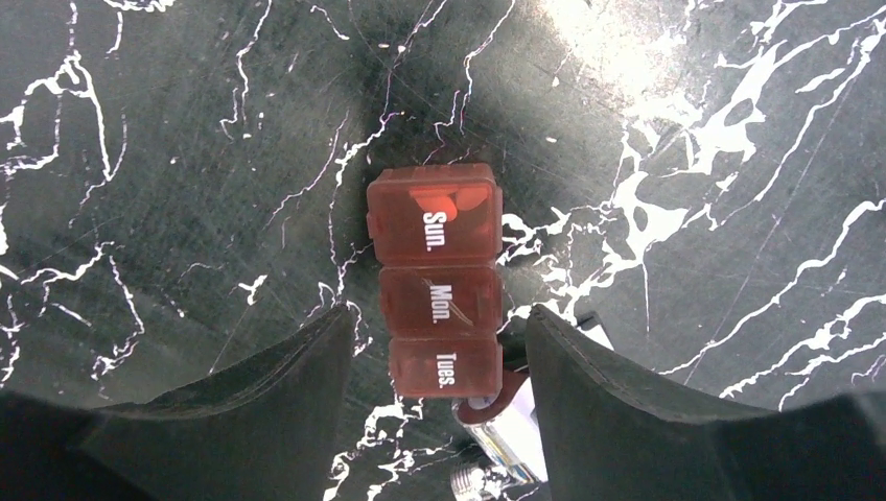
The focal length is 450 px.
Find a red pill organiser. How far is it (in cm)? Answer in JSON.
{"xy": [435, 203], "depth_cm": 13.3}
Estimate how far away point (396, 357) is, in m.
0.161
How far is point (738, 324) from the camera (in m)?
0.175
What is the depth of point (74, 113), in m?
0.150
